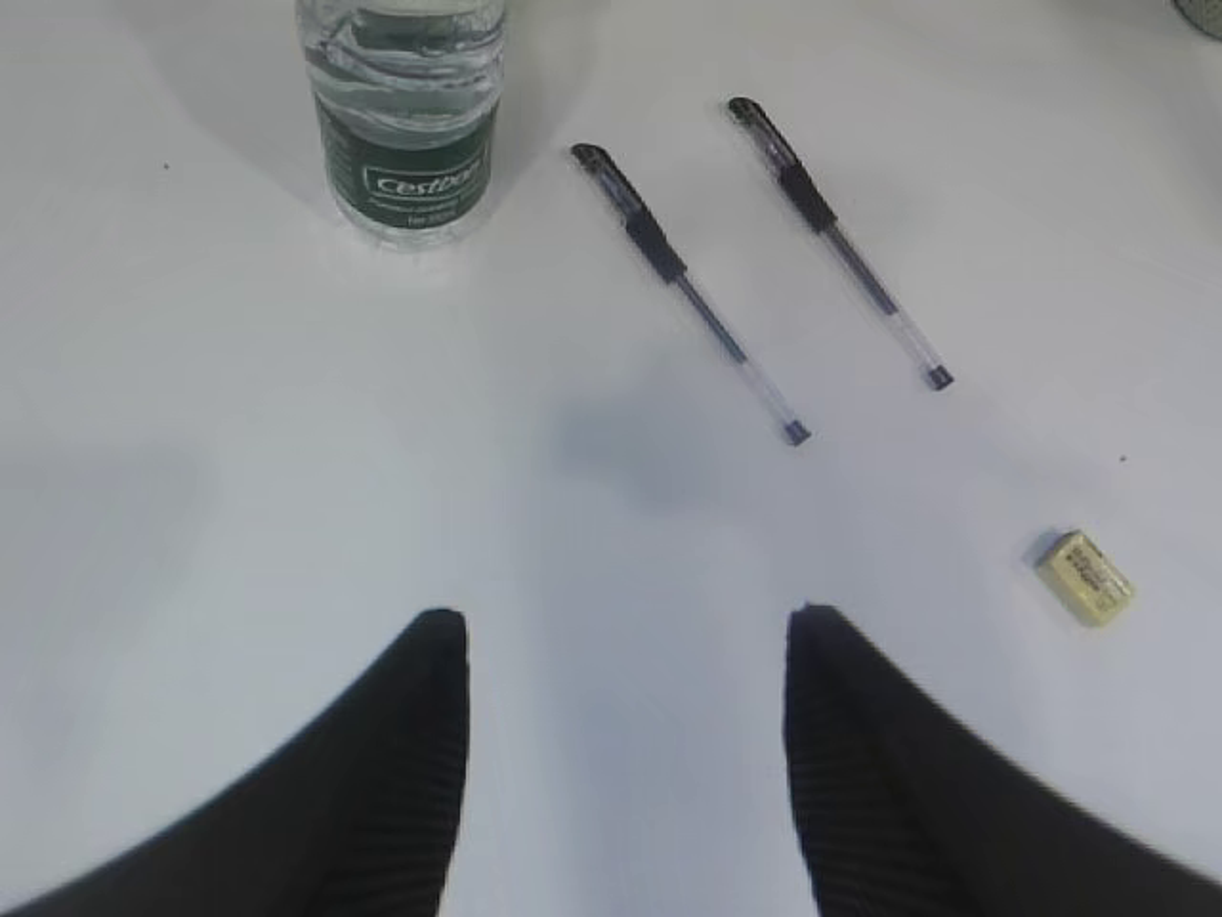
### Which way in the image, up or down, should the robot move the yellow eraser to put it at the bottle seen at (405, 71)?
up

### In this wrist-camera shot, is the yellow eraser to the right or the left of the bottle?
right

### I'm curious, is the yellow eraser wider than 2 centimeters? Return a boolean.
true

